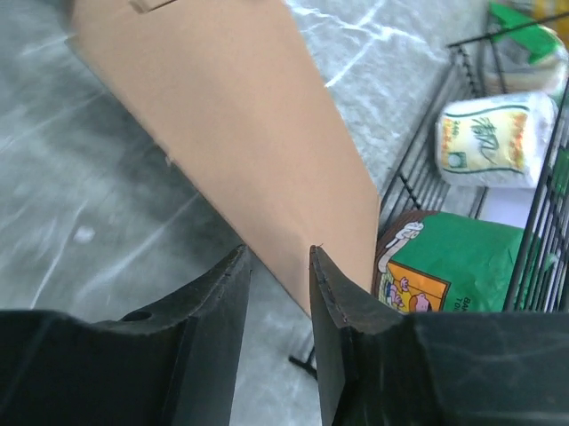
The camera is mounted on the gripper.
Find the left/right offset of the white paper roll at (492, 139) relative to the tips of the gripper. [centimeters] Roughly is fine. Right by 21 cm
Please say if the green packet is on the left or right of the tool. Right
Forward gap along the tool axis between gripper tips and the green packet (centimeters)? Roughly is fine. Roughly 7 cm
What's the approach-axis offset to the white paper roll at (492, 139) from the fingertips (centimeters)? Roughly is fine. Roughly 20 cm
